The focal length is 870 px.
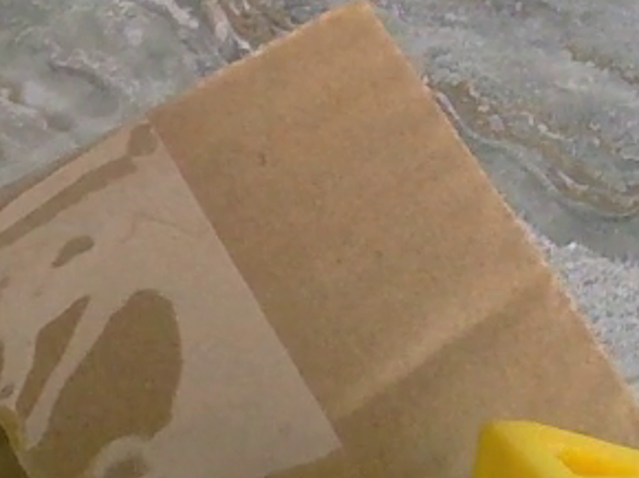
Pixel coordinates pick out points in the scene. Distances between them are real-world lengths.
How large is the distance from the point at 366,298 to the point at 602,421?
0.034 m

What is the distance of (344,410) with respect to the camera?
117 millimetres

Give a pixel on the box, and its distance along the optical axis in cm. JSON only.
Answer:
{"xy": [369, 234], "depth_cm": 12.2}

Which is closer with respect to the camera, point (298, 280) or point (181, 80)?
point (298, 280)

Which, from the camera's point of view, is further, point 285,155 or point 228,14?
point 228,14

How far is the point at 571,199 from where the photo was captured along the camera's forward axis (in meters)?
0.311

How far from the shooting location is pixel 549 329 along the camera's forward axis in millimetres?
124

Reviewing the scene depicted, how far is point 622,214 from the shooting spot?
31.6 centimetres

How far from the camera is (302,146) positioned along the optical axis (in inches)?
4.80

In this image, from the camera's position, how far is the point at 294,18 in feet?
0.959

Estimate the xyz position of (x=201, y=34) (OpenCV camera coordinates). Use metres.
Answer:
(-0.039, -0.068, 0.282)

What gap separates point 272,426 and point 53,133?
176mm

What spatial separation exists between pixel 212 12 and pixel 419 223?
183 mm

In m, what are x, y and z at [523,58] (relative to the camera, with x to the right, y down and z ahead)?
(0.072, -0.065, 0.315)

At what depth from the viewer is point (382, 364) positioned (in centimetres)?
11.9

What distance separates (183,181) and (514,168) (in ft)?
0.683

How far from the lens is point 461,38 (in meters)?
0.309

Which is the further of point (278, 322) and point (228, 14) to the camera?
point (228, 14)
